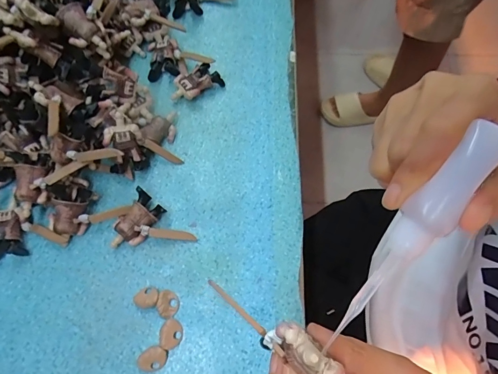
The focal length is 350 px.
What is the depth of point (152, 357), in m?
0.298
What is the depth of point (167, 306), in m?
0.316
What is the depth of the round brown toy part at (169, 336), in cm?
30.9
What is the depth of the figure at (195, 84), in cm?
40.4
